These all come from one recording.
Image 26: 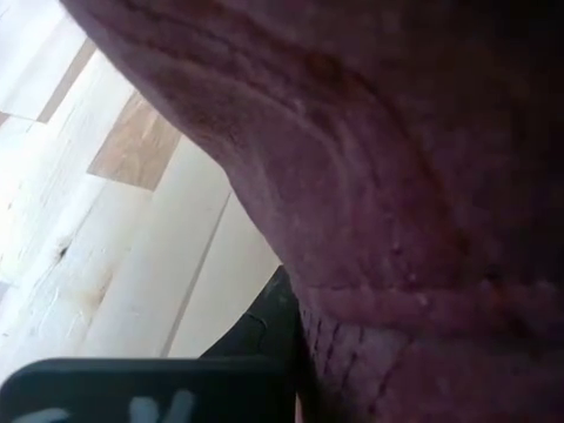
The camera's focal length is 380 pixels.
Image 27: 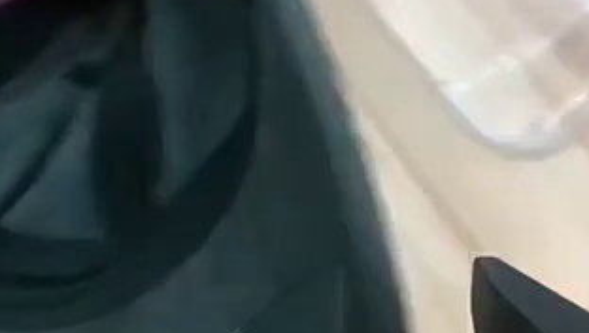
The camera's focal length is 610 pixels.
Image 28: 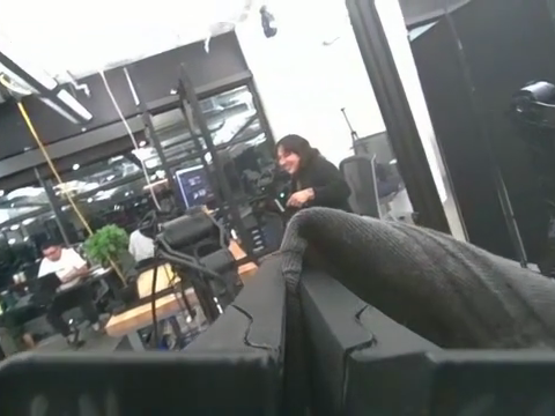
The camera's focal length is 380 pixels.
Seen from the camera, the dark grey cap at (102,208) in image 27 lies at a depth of 18.9 cm.
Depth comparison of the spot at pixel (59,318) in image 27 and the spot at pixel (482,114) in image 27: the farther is the spot at pixel (482,114) in image 27.
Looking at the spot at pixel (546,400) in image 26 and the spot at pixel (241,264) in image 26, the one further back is the spot at pixel (241,264) in image 26.
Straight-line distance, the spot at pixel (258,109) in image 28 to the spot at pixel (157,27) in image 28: 140.8 cm.
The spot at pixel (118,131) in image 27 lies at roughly 19.8 cm from the camera.
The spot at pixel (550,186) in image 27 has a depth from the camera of 20.7 cm.
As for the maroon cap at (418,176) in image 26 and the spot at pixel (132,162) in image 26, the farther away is the spot at pixel (132,162) in image 26.
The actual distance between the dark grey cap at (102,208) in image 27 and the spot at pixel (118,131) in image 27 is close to 2.5 cm.
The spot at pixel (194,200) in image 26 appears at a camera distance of 21.6 cm.
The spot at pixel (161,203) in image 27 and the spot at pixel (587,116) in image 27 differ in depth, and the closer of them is the spot at pixel (161,203) in image 27.
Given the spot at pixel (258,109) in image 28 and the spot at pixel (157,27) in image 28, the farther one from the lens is the spot at pixel (258,109) in image 28.
